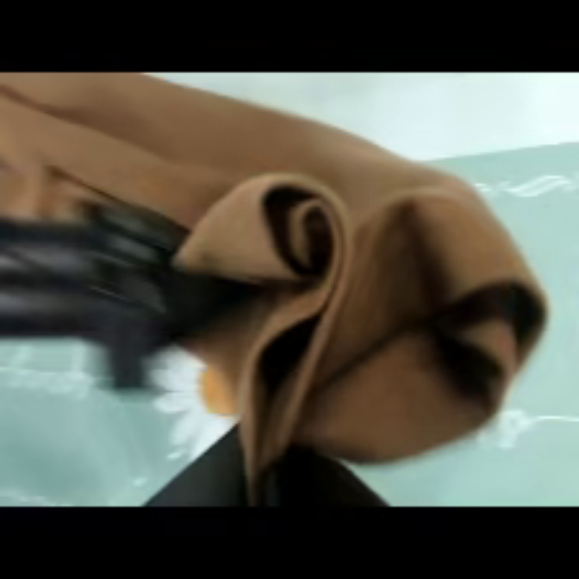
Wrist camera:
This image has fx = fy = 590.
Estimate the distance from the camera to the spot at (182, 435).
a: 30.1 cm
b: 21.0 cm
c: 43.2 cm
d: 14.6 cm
c
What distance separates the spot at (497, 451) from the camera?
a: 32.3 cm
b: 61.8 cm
a
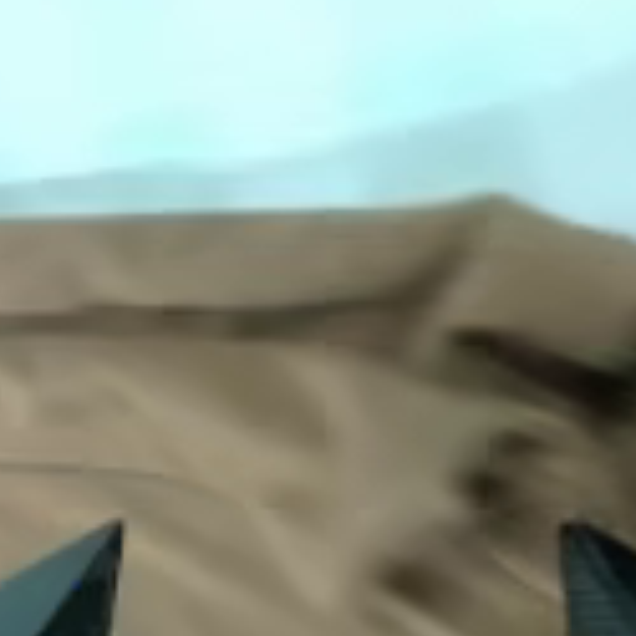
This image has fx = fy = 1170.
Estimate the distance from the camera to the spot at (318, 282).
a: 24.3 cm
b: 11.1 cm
a
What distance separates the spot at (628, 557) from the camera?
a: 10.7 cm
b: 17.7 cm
b
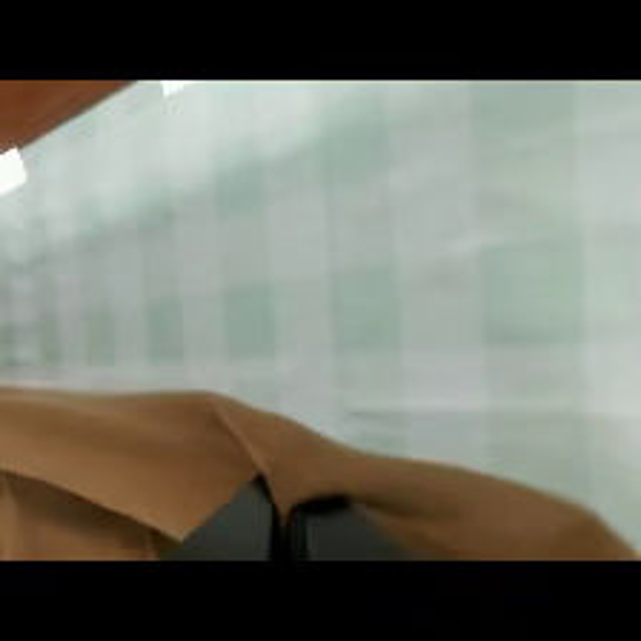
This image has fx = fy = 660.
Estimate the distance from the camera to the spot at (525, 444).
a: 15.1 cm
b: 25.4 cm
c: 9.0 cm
b
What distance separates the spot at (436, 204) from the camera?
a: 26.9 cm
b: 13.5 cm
a
